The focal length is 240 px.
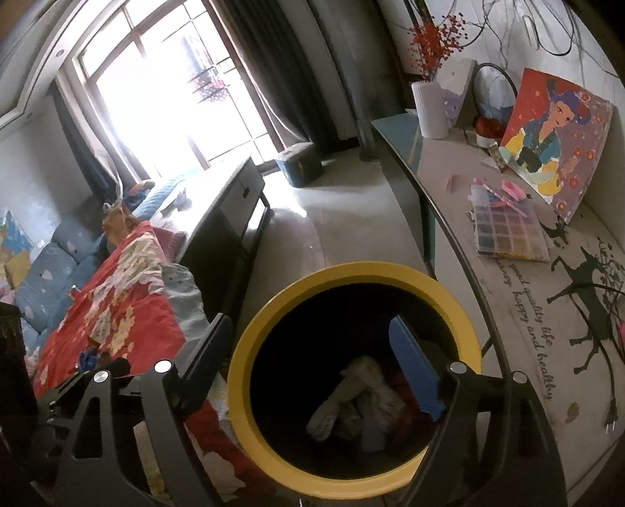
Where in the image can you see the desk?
(508, 312)

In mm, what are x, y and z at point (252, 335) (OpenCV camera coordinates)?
(-71, 99, 280)

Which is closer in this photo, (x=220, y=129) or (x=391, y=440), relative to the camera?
(x=391, y=440)

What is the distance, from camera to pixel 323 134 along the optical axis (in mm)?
1701

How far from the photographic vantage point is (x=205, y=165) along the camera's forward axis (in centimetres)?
214.6

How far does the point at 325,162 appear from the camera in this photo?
1.83 m

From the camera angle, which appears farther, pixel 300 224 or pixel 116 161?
pixel 116 161

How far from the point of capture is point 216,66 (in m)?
1.52

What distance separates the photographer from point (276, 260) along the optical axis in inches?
47.39

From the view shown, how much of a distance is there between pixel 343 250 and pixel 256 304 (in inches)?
18.08

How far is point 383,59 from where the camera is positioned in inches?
42.15

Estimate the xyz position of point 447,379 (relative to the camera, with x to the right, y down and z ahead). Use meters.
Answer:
(0.048, 0.043, 0.065)

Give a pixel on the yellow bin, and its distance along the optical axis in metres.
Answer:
[353, 386], 0.358 metres

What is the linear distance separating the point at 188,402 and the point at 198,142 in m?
2.57

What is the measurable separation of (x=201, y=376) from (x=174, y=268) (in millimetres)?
451

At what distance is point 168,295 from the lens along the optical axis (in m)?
0.34

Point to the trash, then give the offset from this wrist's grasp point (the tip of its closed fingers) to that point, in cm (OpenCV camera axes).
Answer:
(351, 405), offset (6.8, 21.7, 21.5)

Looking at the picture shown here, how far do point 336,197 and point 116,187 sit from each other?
2.29 meters

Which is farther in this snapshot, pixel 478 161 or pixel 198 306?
pixel 478 161

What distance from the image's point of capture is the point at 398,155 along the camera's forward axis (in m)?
0.64
